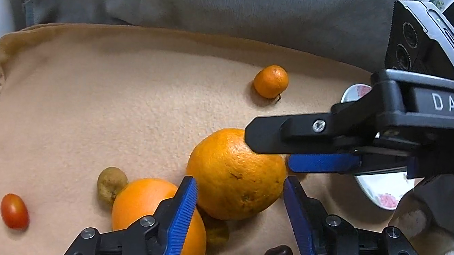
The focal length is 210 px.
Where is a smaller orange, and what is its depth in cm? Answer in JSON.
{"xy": [134, 203], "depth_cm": 10.6}
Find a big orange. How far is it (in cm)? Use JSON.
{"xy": [236, 172], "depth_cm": 12.2}
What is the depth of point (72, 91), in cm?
15.7
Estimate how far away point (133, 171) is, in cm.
15.5
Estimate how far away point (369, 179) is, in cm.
21.7
